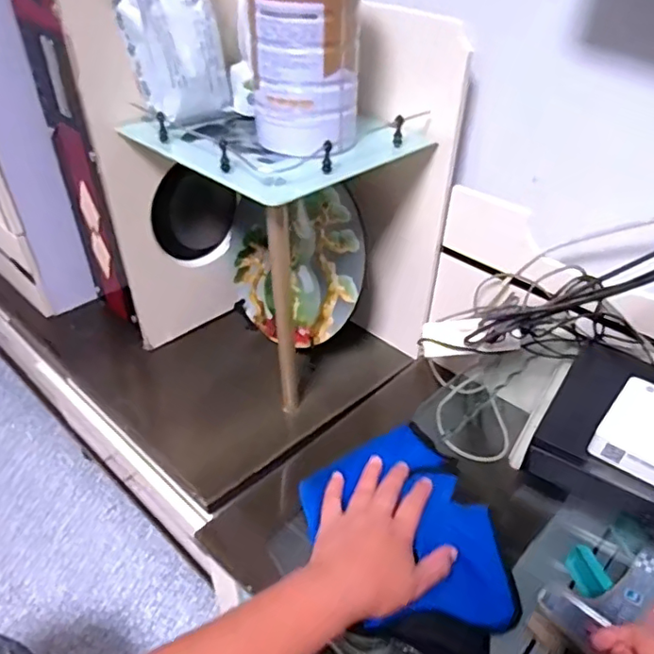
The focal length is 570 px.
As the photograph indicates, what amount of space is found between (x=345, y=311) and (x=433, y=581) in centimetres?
47.8

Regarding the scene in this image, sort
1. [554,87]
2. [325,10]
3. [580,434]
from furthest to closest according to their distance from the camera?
1. [554,87]
2. [325,10]
3. [580,434]

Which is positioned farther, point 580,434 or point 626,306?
point 626,306

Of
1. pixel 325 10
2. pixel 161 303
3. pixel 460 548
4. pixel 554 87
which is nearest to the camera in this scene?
pixel 460 548

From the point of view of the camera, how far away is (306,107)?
69.5 centimetres

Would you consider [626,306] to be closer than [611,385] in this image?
No

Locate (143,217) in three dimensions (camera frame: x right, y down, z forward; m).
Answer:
(-0.275, -0.157, 0.892)

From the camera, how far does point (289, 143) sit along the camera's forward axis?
721mm

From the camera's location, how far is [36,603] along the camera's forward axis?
0.954 m

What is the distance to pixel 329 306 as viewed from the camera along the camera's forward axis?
88.9cm

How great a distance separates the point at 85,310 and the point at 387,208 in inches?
22.46

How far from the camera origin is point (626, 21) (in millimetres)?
653

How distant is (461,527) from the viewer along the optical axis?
0.521 metres

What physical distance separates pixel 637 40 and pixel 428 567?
600mm

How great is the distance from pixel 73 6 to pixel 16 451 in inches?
35.87

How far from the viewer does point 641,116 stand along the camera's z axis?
687 millimetres

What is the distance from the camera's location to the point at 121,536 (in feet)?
3.472

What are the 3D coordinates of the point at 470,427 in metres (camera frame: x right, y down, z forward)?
(0.202, 0.144, 0.783)

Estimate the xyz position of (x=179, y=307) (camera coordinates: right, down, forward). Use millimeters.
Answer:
(-255, -27, 1004)

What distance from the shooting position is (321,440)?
0.831 metres

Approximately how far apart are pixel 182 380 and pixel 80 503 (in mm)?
378

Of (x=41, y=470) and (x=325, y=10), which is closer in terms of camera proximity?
(x=325, y=10)

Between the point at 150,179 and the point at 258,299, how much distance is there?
0.800 ft
